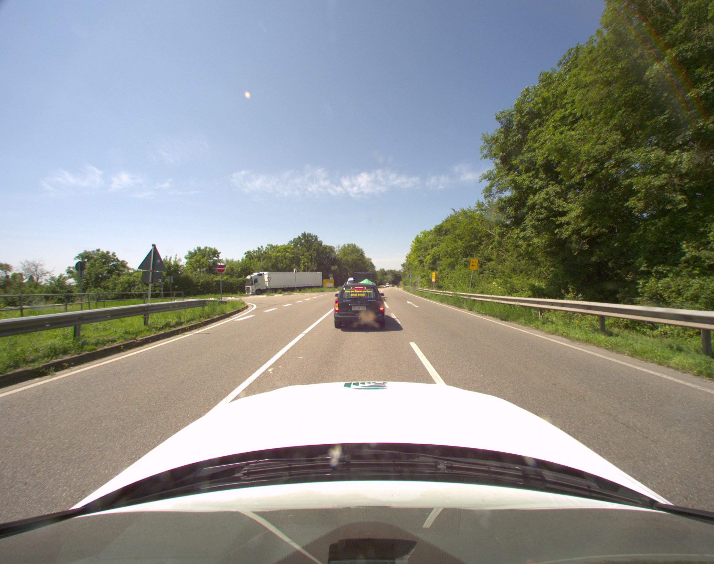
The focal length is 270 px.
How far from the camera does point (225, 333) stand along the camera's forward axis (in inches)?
315

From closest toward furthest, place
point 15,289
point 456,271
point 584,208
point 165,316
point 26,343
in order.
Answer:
point 26,343 < point 584,208 < point 165,316 < point 456,271 < point 15,289

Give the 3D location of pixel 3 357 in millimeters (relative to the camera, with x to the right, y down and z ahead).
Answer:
(-6328, 1347, 4714)

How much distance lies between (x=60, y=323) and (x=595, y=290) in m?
17.3

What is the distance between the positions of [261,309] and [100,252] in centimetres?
5549

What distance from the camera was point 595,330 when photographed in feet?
22.0

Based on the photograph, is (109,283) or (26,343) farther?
(109,283)

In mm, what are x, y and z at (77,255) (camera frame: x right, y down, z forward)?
(-50483, -4437, 47394)

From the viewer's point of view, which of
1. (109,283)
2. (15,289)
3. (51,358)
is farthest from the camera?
(15,289)

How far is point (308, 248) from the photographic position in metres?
72.5

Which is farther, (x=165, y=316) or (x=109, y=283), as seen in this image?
(x=109, y=283)

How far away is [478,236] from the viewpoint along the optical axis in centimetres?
2392

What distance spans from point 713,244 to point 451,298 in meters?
10.6

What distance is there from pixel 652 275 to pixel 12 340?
15.6 metres

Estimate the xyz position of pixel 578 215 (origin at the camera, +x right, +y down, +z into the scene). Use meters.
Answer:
(7.32, -2.17, 9.03)

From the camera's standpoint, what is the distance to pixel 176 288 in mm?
45901

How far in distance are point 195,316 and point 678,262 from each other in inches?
582

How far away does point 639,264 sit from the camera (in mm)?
8245

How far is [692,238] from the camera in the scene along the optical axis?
6.58 meters

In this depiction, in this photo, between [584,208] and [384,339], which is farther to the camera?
[584,208]

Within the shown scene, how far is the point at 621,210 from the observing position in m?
9.09

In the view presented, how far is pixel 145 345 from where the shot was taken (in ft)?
21.9

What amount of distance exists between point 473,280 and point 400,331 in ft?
46.4
